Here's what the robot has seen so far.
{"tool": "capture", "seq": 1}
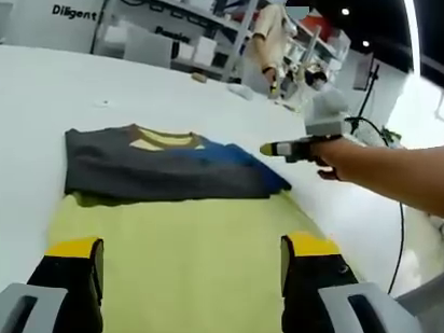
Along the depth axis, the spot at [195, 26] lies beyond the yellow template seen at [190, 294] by 2399 mm.
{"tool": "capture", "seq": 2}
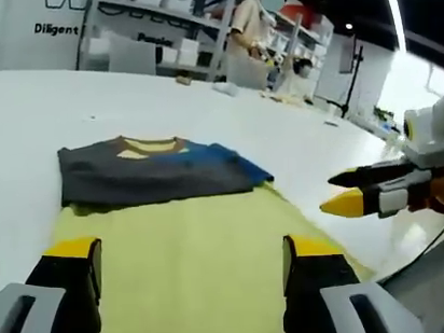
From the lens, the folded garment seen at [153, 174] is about 329 mm away.
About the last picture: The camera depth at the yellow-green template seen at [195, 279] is 211 mm.
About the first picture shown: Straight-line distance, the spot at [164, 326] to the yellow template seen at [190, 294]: 41 mm.
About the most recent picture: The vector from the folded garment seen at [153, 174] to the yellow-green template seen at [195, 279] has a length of 174 mm.
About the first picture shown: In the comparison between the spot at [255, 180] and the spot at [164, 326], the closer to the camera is the spot at [164, 326].
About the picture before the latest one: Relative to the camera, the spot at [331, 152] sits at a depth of 321 mm.
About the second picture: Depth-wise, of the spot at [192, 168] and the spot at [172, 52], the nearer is the spot at [192, 168].
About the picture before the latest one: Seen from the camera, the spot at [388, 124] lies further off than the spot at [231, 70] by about 1707 mm.
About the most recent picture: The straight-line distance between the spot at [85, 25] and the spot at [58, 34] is 327 mm.
